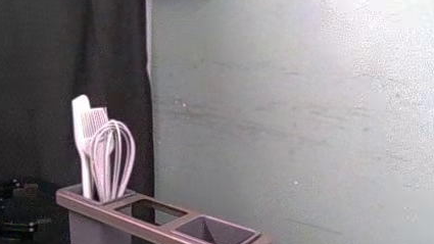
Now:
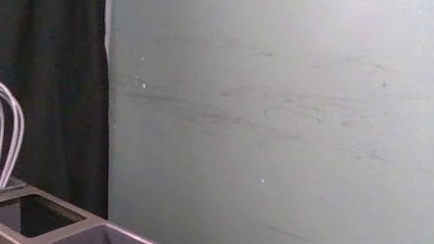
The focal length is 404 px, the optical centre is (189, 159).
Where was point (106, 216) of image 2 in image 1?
[154, 223]
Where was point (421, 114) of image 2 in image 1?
[432, 119]
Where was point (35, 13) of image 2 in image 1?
[88, 49]
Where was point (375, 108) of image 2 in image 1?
[391, 115]
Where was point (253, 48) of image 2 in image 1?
[281, 69]
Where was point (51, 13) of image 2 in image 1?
[101, 48]
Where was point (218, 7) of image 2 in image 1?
[248, 35]
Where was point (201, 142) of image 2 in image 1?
[239, 152]
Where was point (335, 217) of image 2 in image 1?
[362, 212]
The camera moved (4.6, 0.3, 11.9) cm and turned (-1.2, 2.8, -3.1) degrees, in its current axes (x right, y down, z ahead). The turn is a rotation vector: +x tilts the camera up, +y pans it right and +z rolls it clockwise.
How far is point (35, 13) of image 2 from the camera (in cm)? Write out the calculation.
In image 1: (88, 49)
Lens distortion: small
Without the rotation = (88, 49) rotated by (1.2, -2.8, 3.1) degrees = (73, 32)
Parallax in x = 73 - 35 = 38 px
Pixels from centre = 73 - 189 = -116 px
Depth = (focal length * move right - pixels from centre * move ahead) / parallax = (404 * 4.6 - (-116) * 11.9) / 38 = (1858.4 - (-1380.4)) / 38 = 3238.8 / 38 = 85.2 cm
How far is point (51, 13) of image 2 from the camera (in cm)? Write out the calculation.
In image 1: (101, 48)
Lens distortion: small
Without the rotation = (101, 48) rotated by (1.2, -2.8, 3.1) degrees = (86, 32)
Parallax in x = 86 - 51 = 35 px
Pixels from centre = 86 - 189 = -103 px
Depth = (focal length * move right - pixels from centre * move ahead) / parallax = (404 * 4.6 - (-103) * 11.9) / 35 = (1858.4 - (-1225.7)) / 35 = 3084.1 / 35 = 88.1 cm
